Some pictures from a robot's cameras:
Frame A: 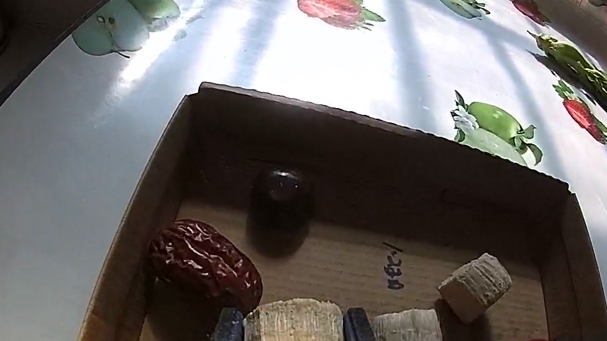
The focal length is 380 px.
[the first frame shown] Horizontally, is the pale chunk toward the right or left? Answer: right
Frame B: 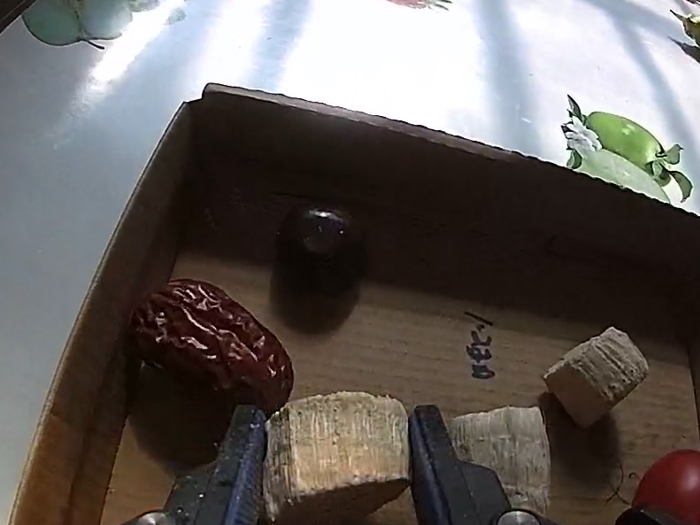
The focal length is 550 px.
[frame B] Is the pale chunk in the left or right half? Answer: right
